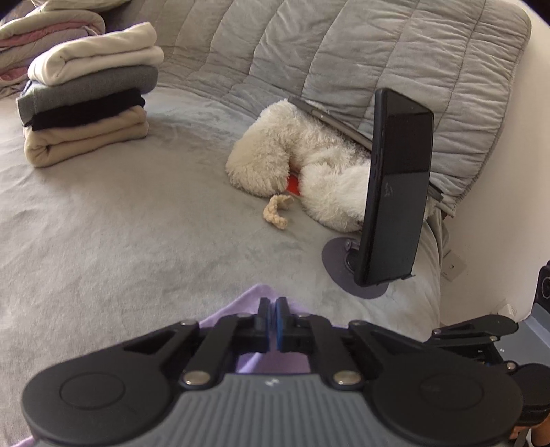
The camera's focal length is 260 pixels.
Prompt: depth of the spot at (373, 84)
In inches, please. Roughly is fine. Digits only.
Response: 15

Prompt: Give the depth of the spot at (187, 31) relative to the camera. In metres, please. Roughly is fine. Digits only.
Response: 0.50

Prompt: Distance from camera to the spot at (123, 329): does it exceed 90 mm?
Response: yes

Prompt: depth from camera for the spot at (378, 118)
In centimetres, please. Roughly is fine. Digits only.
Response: 16

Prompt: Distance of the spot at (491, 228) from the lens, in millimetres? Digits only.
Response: 538

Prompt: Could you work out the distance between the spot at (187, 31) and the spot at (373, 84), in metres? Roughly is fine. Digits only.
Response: 0.51

